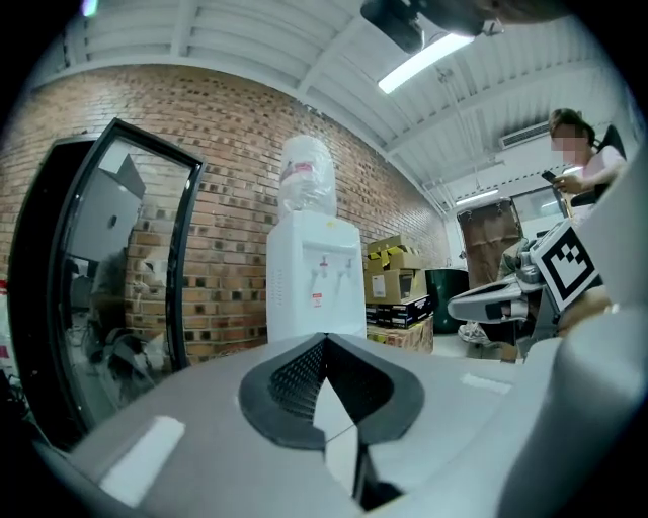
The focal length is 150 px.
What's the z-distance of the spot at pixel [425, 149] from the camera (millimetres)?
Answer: 2345
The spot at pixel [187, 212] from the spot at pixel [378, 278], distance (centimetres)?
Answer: 107.2
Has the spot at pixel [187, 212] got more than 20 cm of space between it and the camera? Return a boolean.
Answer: True
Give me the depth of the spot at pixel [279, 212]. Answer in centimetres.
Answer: 56.4
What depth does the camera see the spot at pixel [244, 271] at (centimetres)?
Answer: 69.4
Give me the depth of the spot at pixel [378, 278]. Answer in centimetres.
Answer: 102.6
